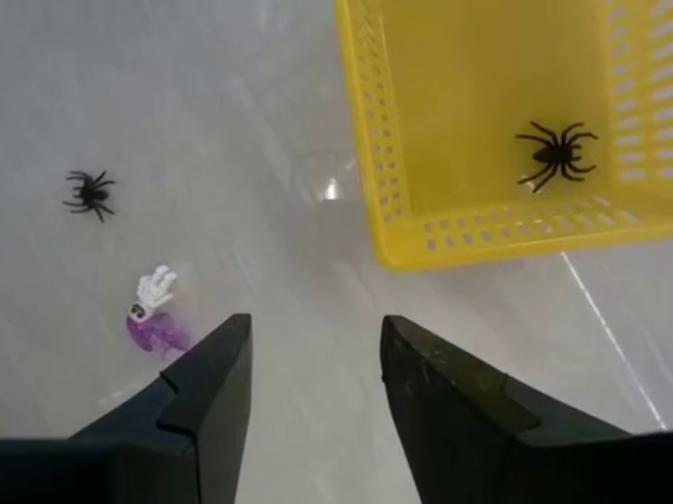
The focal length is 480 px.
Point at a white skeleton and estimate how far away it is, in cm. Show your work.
Location: (154, 295)
Opposite edges: (129, 312), (174, 272)
Apparent size = √((174 − 129)² + (312 − 272)²) = 60 px
Actual size ≈ 3.5 cm
Distance from the camera = focal length × actual size / apparent size = 480 × 3.5 / 60 = 28.0 cm
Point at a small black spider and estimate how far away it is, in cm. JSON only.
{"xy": [554, 154], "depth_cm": 20.5}
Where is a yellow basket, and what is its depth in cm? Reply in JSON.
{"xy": [466, 68], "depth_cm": 21.1}
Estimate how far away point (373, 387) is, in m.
0.248
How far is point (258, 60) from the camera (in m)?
0.237
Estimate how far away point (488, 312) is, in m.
0.228
